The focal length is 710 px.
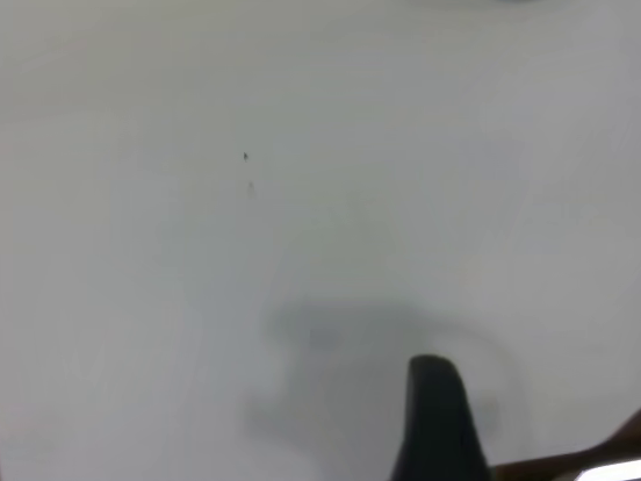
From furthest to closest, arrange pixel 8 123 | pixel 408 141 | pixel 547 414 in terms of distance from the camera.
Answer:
pixel 8 123, pixel 408 141, pixel 547 414

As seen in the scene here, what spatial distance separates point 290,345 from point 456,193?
15.0cm

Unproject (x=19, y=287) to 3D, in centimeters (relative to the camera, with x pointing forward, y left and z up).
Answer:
(50.4, 21.2, -3.3)

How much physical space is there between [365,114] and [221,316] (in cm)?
16.9

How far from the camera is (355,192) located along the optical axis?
48.0 centimetres

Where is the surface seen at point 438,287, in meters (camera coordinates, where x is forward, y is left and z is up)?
(0.465, -0.077, -0.031)

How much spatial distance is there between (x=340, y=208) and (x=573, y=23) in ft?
0.641

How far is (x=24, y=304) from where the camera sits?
19.75 inches

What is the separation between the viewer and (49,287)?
0.501 meters

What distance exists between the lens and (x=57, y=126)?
51.3cm

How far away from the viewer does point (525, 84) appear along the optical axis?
47.5cm

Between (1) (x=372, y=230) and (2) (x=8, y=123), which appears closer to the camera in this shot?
(1) (x=372, y=230)

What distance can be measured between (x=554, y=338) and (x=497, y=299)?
4.2 centimetres

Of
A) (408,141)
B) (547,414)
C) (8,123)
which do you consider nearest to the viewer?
(547,414)

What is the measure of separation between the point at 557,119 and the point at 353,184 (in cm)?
13.9

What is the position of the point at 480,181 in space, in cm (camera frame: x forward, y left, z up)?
(47.0, -10.5, 3.9)

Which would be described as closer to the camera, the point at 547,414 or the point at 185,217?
the point at 547,414

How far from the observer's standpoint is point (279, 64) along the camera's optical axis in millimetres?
498

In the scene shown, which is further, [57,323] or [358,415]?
[57,323]

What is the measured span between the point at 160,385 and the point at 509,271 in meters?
0.244

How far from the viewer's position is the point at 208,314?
48.4 cm

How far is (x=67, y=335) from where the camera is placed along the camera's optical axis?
1.625ft

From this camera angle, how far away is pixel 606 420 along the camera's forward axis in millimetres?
443
